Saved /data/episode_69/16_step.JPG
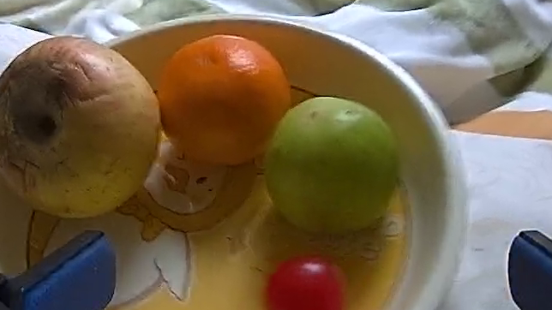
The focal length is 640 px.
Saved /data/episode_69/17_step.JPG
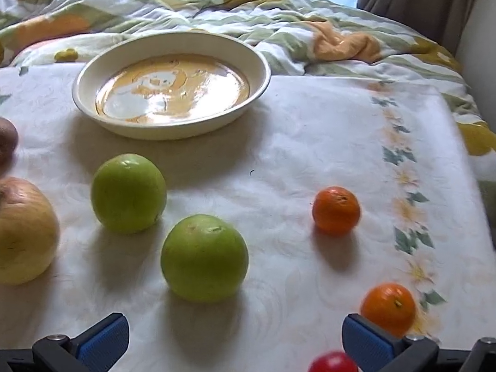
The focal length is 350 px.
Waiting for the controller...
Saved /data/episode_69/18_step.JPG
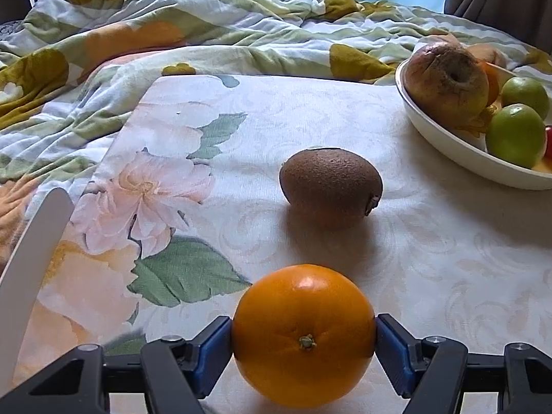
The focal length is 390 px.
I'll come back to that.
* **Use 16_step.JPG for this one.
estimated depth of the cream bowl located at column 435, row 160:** 9.5 inches.
